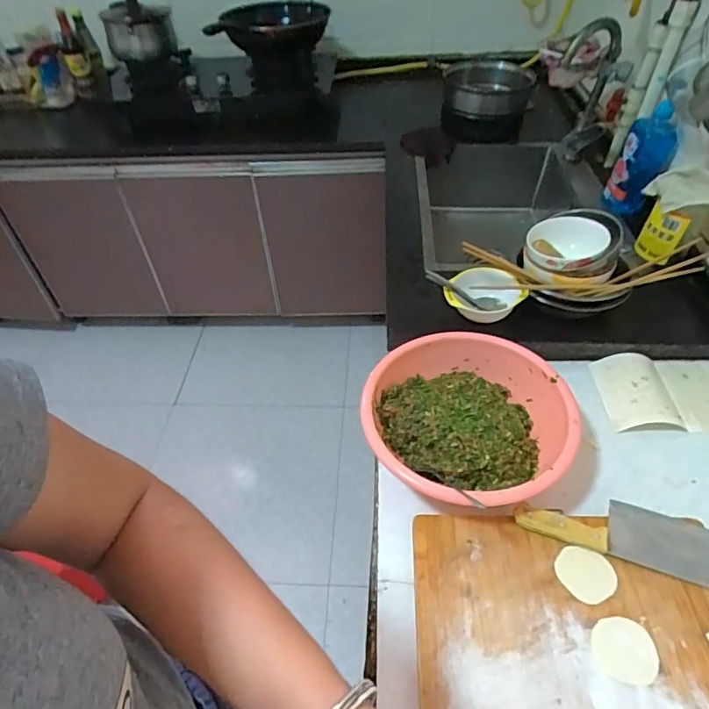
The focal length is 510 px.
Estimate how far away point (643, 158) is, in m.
1.058
